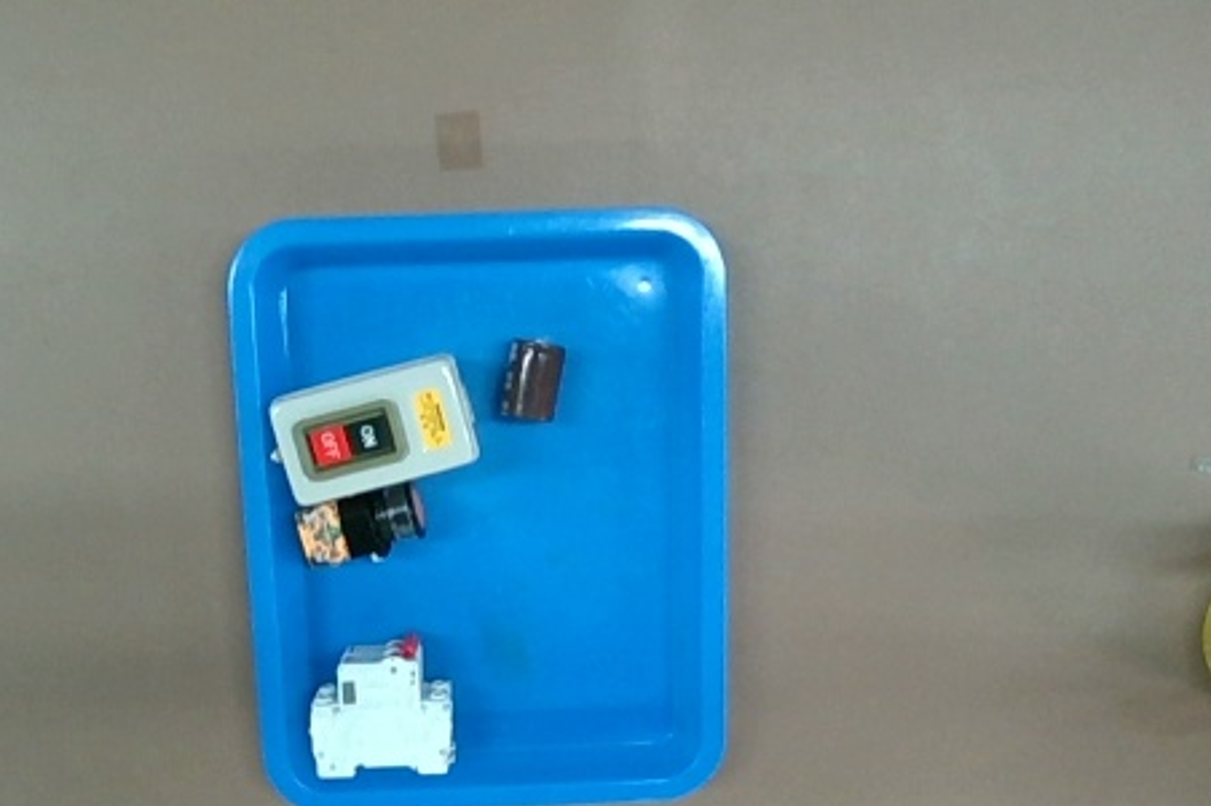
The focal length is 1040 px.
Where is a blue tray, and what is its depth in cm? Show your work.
Pixel: (563, 587)
Edges: (245, 520), (724, 501)
Span in the image = √((724 − 245)² + (520 − 501)²) = 479 px
Physical span ≈ 26.3 cm
Distance from the camera = focal length × physical span ÷ span in the image = 1040 × 26.3 ÷ 479 = 57.1 cm
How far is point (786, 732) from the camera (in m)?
0.629
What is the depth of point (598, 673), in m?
0.618
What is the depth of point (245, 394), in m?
0.554
